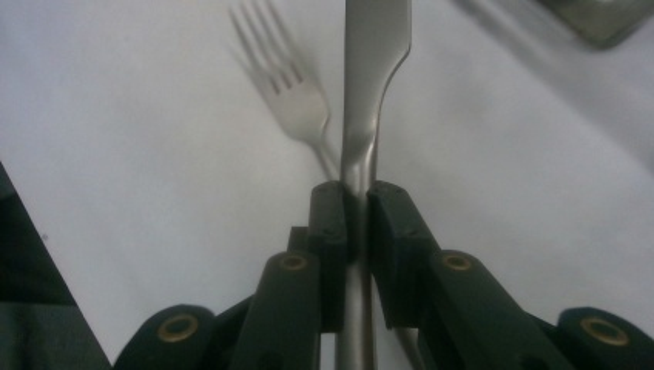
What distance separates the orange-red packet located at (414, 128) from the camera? There isn't an orange-red packet in this view.
Which is further into the scene, the silver knife located at (375, 45) or the spot at (338, 77)? the spot at (338, 77)
what depth is the spot at (536, 96) at 14.2 centimeters
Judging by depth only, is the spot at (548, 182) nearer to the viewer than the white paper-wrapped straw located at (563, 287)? I can't answer that: there isn't a white paper-wrapped straw in the photo.
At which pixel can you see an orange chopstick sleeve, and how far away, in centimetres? I'd need a view that shows the orange chopstick sleeve, and this one doesn't.
How far from the camera would you say the silver fork located at (289, 93) is? 15.7 centimeters
depth of the spot at (175, 70) 16.7 centimeters
